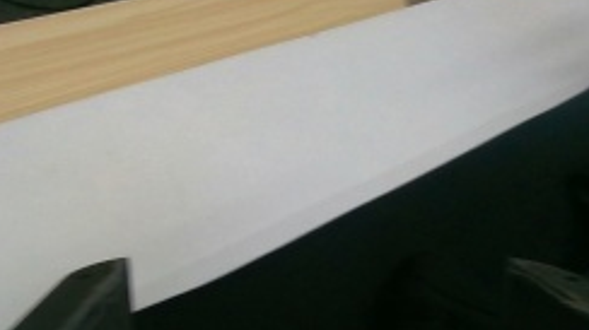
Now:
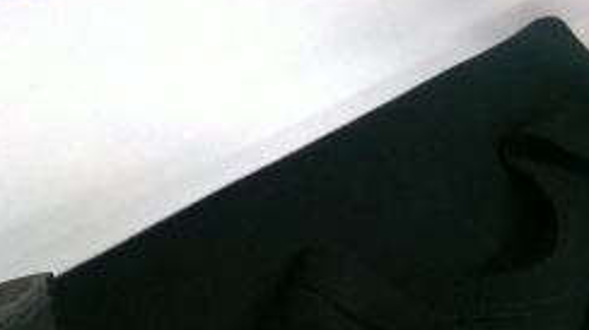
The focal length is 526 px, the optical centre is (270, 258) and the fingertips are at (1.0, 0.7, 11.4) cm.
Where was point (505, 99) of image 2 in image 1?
[579, 143]
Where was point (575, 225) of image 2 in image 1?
out of view
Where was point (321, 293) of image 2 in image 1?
[427, 281]
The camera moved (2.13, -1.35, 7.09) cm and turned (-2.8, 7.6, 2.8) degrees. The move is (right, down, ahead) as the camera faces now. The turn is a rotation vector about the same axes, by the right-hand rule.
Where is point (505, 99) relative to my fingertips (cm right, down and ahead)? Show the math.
Match in image 1: (579, 143)
Lens distortion: small
With the camera's turn undone = (579, 143) rotated by (2.8, -7.6, -2.8) degrees = (488, 111)
Shift in x = 488 − 505 = -17 px
Pixels from centre = 488 − 270 = 218 px
Depth = (focal length × move right − pixels from centre × move ahead) / shift = (526 × 2.13 − 218 × 7.09) / (-17) = (1120.38 − 1545.62) / (-17) = -425.24 / (-17) = 25.0 cm
Right of the camera = (x − centre x) × depth / focal length = (505 − 270) × 25.0 / 526 = 11.2 cm
Down from the camera = (y − centre y) × depth / focal length = (99 − 258) × 25.0 / 526 = -7.6 cm
From the fingertips = (right, down, depth) − fingertips = (11.2, -7.6, 25.0) − (1.0, 0.7, 11.4) = (10.2, -8.3, 13.6) cm
Between the fingers? no
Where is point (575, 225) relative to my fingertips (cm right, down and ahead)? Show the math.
Match in image 1: out of view, so can't triangulate
Estimated depth ≈ 20.0 cm
Right of the camera = (x − centre x) × depth / focal length = (575 − 270) × 20.0 / 526 = 11.6 cm
Down from the camera = (y − centre y) × depth / focal length = (225 − 258) × 20.0 / 526 = -1.3 cm
From the fingertips = (right, down, depth) − fingertips = (11.6, -1.3, 20.0) − (1.0, 0.7, 11.4) = (10.6, -2.0, 8.6) cm
Between the fingers? no
